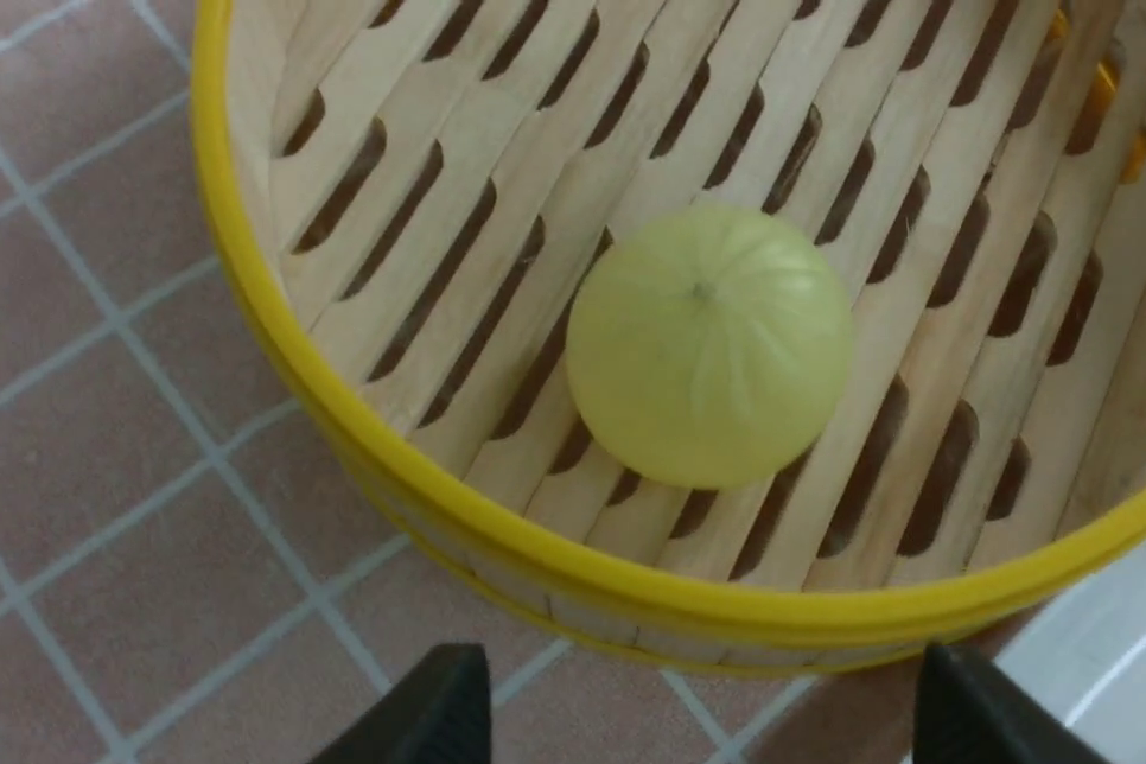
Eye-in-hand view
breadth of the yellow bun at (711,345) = 6 centimeters
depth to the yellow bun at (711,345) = 19 centimeters
